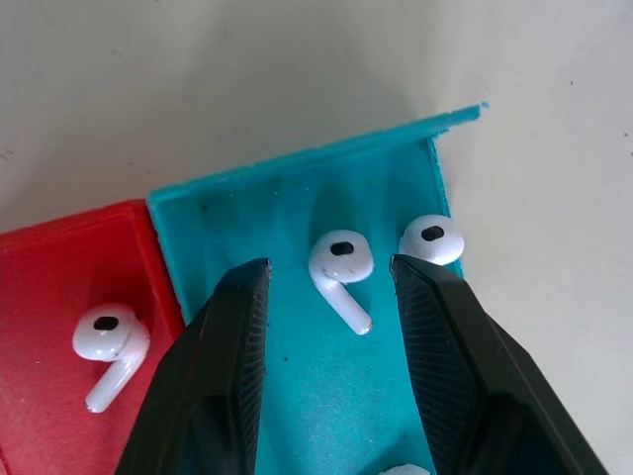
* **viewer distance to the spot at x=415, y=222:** 113 mm.
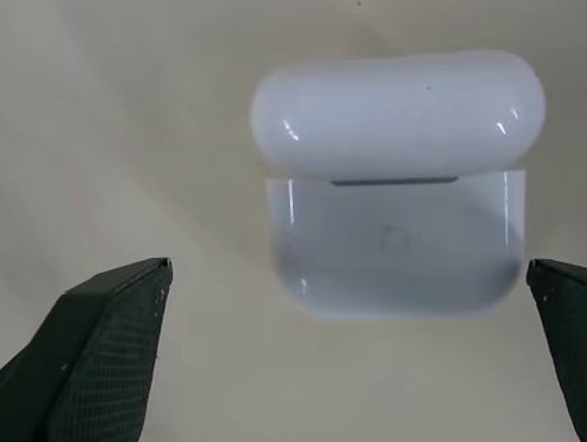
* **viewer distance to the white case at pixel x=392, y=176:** 88 mm.
